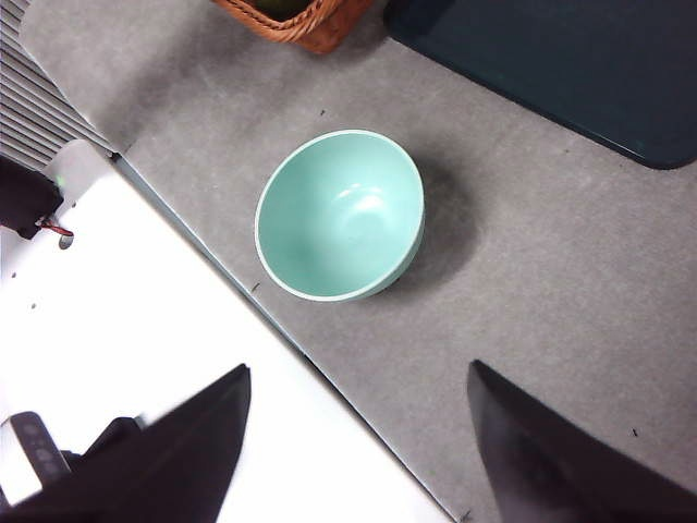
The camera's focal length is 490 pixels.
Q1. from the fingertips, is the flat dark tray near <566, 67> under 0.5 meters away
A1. yes

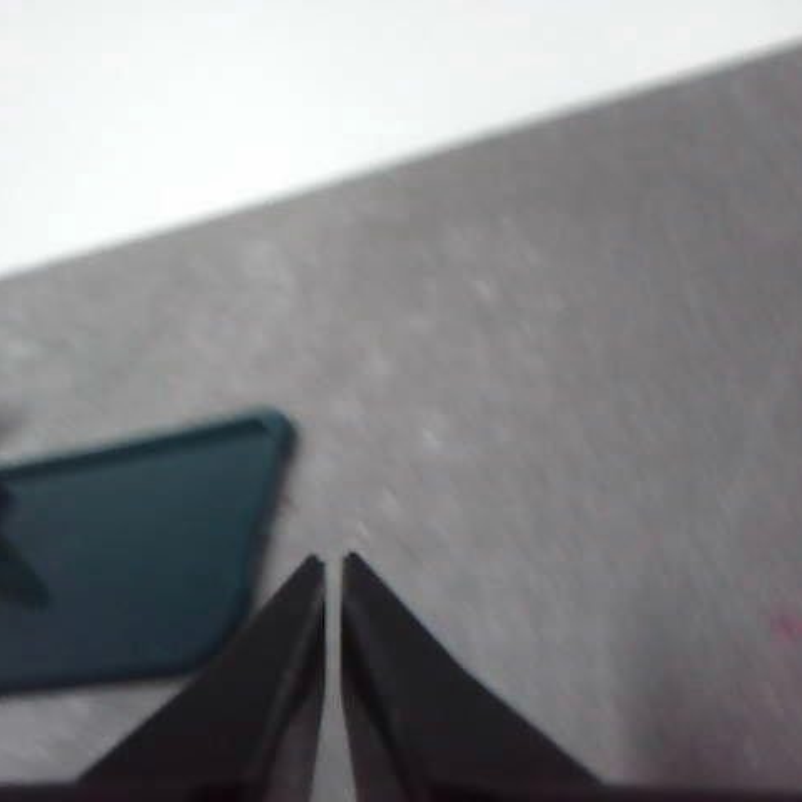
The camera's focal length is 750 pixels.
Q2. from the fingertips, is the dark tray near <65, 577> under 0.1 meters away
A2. no

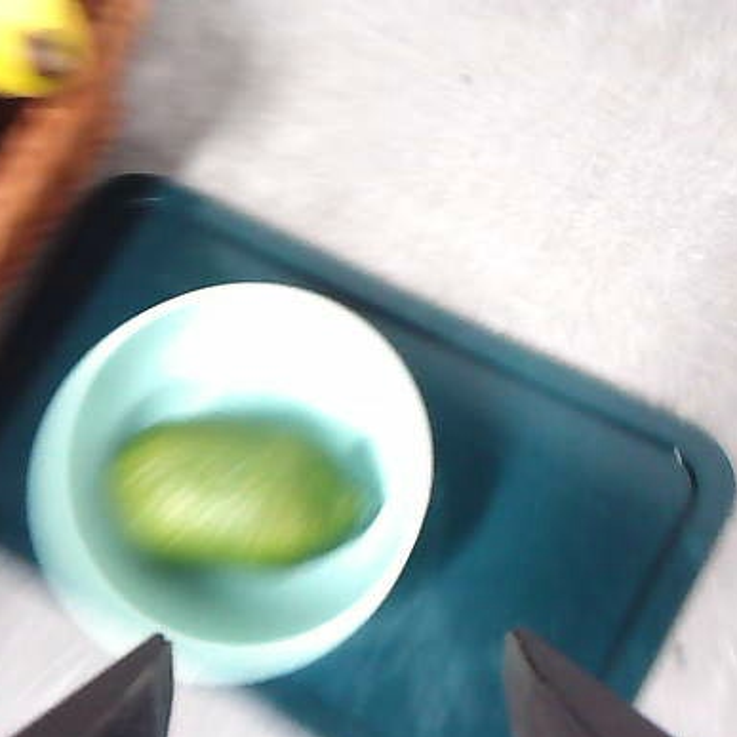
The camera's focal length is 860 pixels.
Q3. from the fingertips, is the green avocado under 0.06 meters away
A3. no

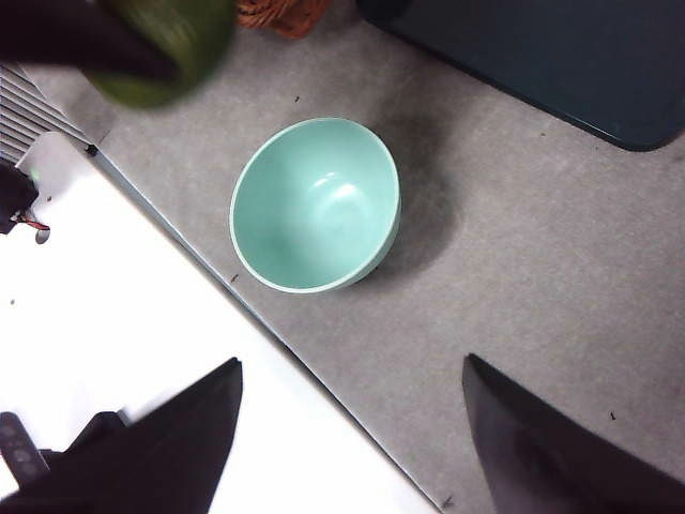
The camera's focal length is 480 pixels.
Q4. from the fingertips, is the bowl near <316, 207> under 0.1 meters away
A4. no

